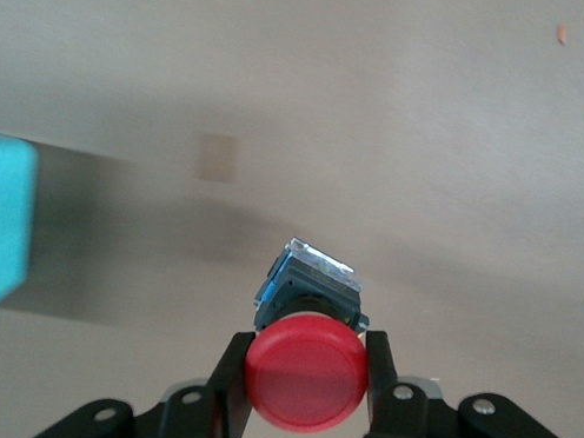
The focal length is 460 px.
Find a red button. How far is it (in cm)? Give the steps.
Pixel: (305, 377)
Edge pixels: (306, 314), (306, 432)
Apparent size = 432 - 314 = 118 px
True size ~ 3.7 cm
Distance = focal length * true size / apparent size = 460 * 3.7 / 118 = 14.4 cm
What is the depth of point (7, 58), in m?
0.274
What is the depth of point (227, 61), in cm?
28.1
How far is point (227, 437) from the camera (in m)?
0.123
